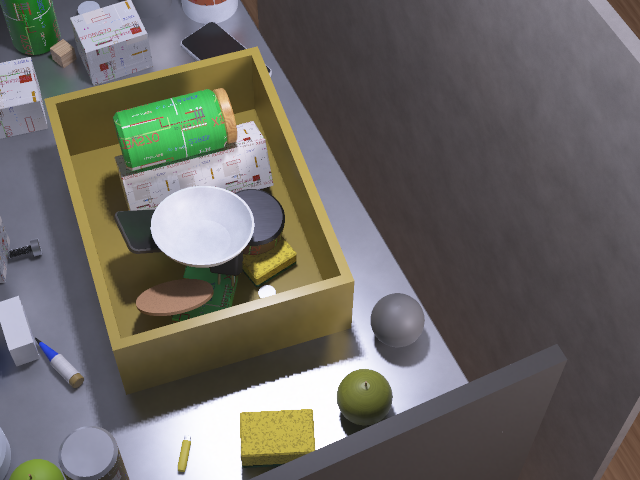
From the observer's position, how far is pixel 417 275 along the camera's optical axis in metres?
2.346

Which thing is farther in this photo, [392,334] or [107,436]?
[392,334]

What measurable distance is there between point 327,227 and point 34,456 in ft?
1.491

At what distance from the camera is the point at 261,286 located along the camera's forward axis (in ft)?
5.048

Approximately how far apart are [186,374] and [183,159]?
0.287m

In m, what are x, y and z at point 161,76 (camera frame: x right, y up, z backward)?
(-0.216, 0.223, -1.581)

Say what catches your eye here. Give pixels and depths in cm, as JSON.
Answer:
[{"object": "marker", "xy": [62, 366], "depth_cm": 145.5}, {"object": "bowl", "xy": [202, 226], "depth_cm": 150.4}]

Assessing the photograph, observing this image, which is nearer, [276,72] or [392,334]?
[392,334]

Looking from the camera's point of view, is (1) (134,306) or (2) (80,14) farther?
(2) (80,14)

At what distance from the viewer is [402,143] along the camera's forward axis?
7.031 ft

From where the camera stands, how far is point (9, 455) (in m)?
1.397

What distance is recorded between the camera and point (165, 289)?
149.0 cm

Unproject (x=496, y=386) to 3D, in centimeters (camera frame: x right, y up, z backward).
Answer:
(17.8, -14.7, -116.7)

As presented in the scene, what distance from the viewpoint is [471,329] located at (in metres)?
2.164

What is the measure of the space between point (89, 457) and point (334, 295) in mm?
352

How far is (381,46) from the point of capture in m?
2.060

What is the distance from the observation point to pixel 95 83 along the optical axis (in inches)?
67.86

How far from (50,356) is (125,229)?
0.611 ft
